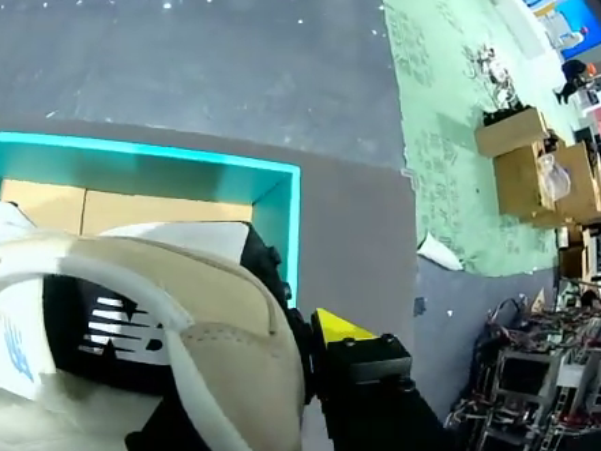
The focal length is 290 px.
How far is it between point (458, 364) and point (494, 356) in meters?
0.33

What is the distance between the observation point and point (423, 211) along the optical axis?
58.78 inches

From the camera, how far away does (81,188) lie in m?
0.27

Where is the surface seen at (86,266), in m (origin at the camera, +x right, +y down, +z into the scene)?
(-0.062, 0.013, 0.067)

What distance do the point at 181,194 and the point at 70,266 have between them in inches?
9.68

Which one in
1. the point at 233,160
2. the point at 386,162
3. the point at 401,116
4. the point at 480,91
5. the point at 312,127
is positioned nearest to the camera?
the point at 233,160

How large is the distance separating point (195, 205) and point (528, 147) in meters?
2.26

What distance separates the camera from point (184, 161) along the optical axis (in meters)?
0.21

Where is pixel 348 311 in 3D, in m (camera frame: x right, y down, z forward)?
(0.069, 0.124, 0.402)

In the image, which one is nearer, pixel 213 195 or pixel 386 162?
pixel 213 195

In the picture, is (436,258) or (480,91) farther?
(480,91)

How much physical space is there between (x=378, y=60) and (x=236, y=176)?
5.117ft

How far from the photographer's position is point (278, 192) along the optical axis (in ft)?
0.86

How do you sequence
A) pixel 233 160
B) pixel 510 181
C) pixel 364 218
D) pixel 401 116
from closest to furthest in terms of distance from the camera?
1. pixel 233 160
2. pixel 364 218
3. pixel 401 116
4. pixel 510 181

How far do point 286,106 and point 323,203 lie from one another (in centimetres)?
87.2

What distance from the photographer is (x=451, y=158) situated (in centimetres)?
165.7

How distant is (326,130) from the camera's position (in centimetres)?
121.4

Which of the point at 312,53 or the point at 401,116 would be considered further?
the point at 401,116

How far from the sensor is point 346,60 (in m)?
1.31

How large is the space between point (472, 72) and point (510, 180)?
3.386 ft

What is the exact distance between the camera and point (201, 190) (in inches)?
11.26

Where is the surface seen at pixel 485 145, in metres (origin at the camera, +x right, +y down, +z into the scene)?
(1.405, -0.581, 1.798)

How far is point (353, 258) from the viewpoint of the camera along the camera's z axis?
41.4cm
